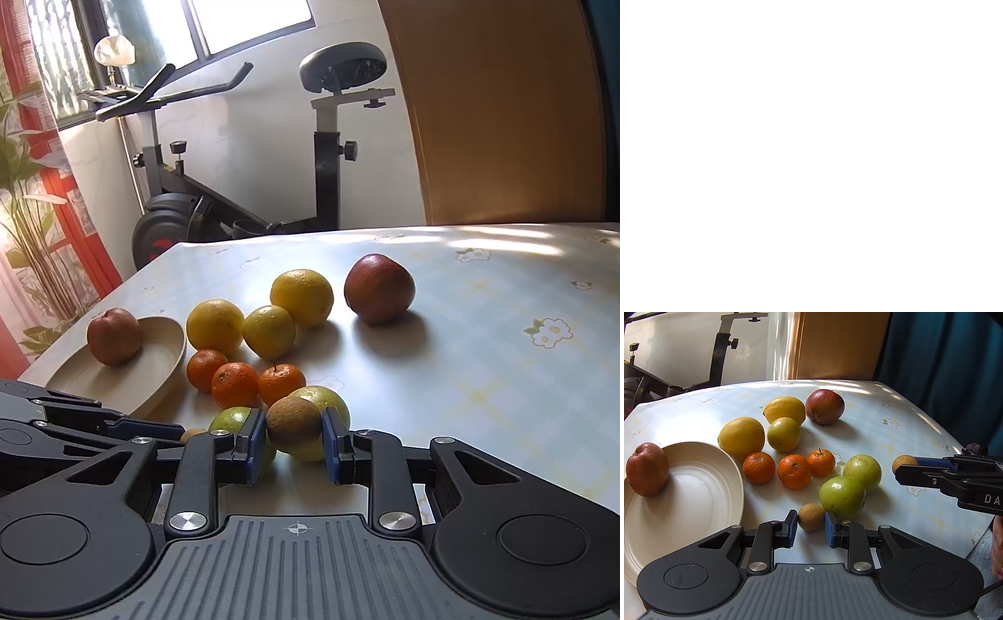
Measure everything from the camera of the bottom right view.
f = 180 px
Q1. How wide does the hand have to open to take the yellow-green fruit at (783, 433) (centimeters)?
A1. 4.6

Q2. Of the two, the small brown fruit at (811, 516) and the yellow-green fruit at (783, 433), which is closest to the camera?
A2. small brown fruit

